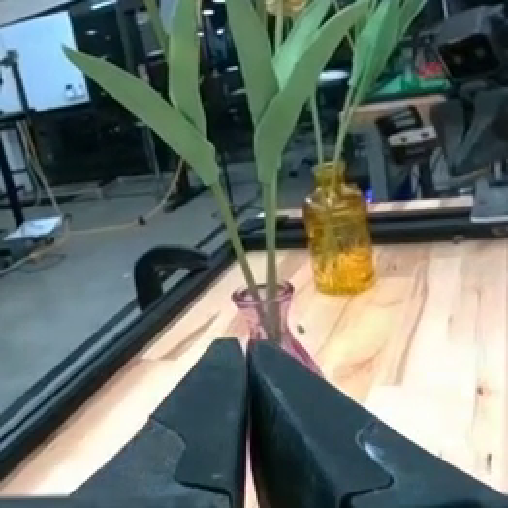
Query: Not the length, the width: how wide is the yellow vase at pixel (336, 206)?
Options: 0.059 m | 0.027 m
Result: 0.059 m
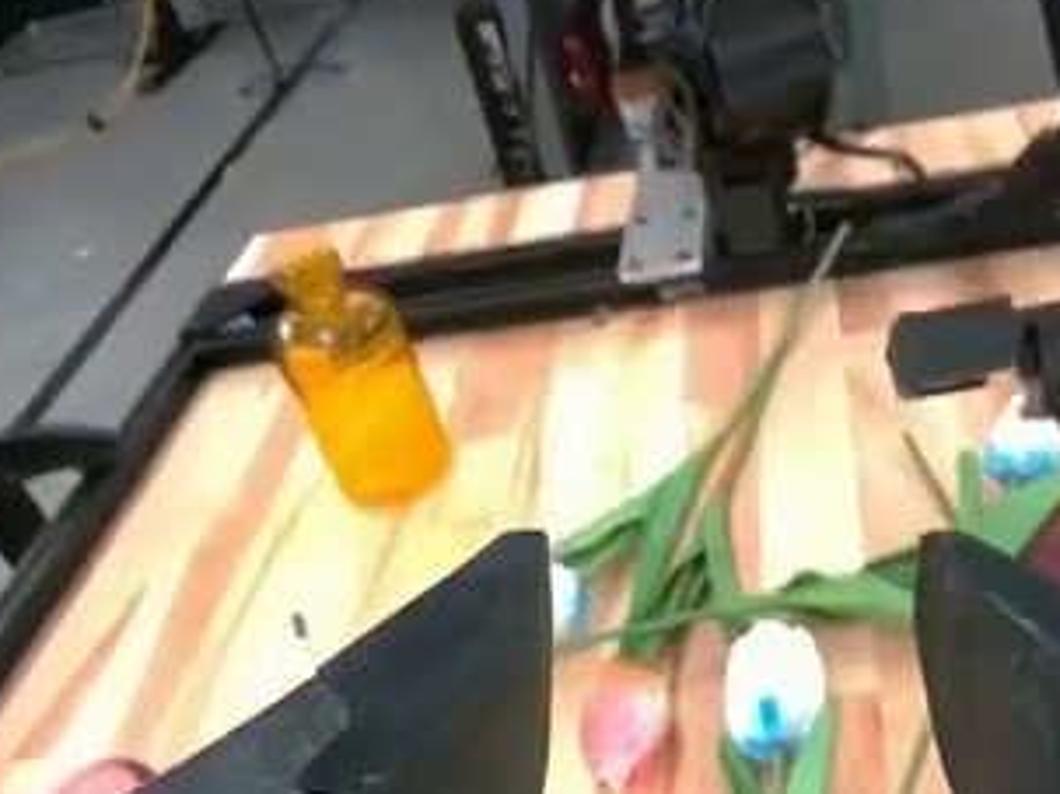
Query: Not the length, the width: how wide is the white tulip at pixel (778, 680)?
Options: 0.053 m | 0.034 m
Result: 0.034 m
